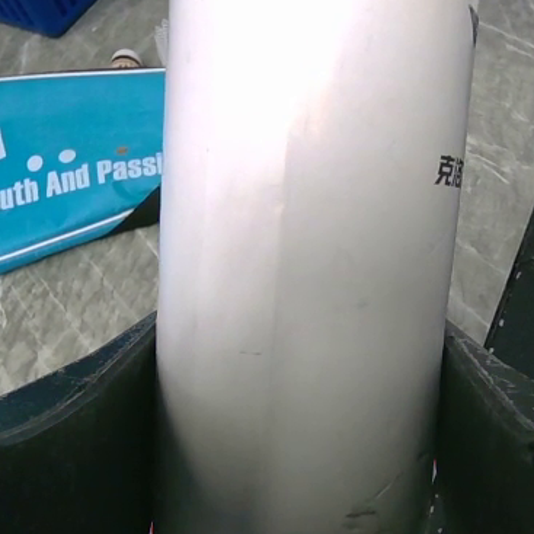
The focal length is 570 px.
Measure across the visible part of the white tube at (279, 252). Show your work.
Actual size ~ 5.5 cm
Endpoints: (160, 249), (452, 258)
Apparent size = sqrt((452 - 160)**2 + (258 - 249)**2) = 292 px
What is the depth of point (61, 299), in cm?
39.7
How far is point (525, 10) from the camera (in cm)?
52.1
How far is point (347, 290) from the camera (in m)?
0.095
